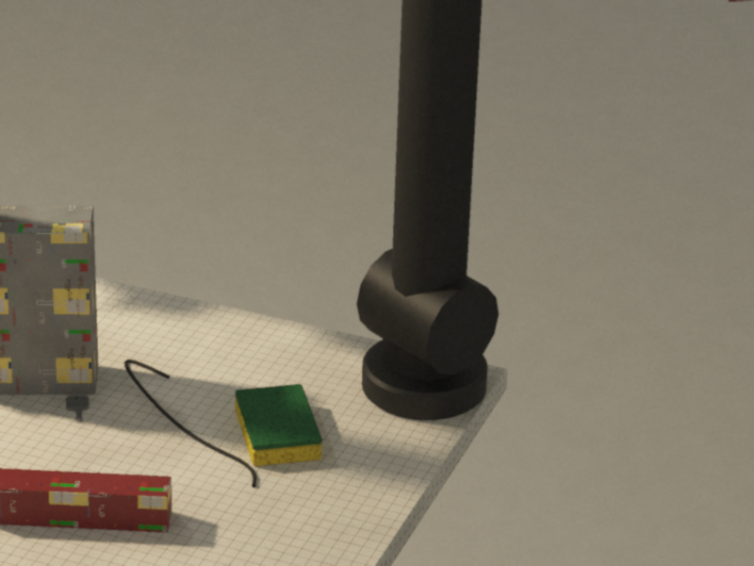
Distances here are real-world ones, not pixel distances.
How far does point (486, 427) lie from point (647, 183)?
1.023 meters

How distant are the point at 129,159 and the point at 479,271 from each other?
0.844m

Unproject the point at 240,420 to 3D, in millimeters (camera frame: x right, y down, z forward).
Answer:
(-146, 147, 2660)

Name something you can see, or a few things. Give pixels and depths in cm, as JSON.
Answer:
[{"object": "key", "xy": [77, 406], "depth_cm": 269.1}]

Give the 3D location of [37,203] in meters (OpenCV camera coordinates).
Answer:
(-0.689, -0.161, 5.029)

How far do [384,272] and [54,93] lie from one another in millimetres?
2917

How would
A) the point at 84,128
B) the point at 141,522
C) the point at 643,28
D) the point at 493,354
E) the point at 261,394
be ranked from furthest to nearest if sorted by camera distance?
the point at 643,28 > the point at 84,128 > the point at 493,354 > the point at 261,394 > the point at 141,522

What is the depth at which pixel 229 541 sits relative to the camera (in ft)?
8.157

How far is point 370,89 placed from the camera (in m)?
5.546

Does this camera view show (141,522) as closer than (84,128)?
Yes

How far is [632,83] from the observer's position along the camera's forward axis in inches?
220.89

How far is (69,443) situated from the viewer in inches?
103.66

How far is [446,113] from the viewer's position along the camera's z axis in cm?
254.0

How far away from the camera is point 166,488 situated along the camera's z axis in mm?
2489

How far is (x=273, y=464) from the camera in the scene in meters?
2.608

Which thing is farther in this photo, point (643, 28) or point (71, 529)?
point (643, 28)

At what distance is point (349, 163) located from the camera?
17.134ft

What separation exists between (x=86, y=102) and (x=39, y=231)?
9.393ft
